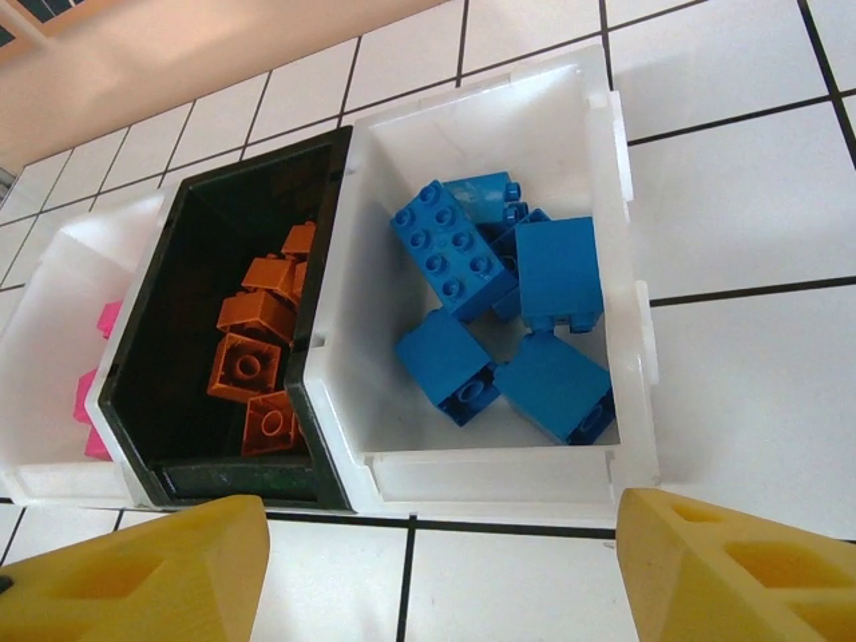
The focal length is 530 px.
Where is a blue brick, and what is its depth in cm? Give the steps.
Pixel: (442, 355)
Edge pixels: (416, 329), (484, 406)
Size in the image = √((484 − 416)² + (406 − 329)²) = 103 px
Real size ≈ 4.8 cm
Distance from the camera = focal length × real size ÷ size in the image = 530 × 4.8 ÷ 103 = 24.7 cm
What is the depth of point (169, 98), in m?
0.550
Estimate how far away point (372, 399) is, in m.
0.224
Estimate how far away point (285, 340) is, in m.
0.315
